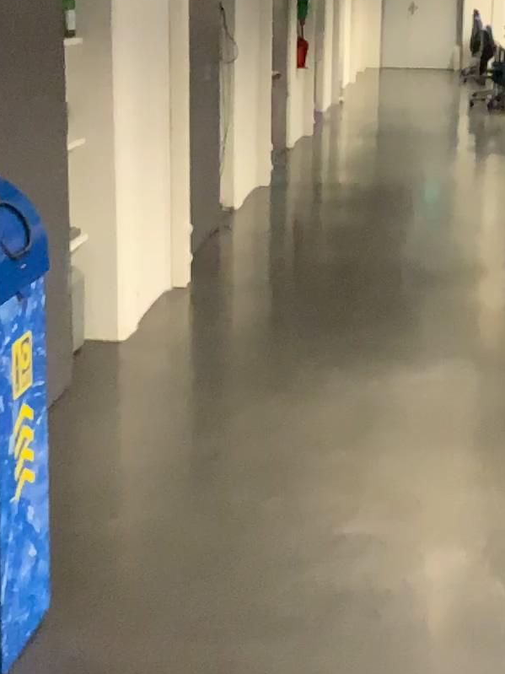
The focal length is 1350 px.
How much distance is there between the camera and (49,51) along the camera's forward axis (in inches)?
174

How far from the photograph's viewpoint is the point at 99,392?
5016 millimetres

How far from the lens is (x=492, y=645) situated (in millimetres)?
3163

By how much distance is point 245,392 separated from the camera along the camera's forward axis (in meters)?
5.01
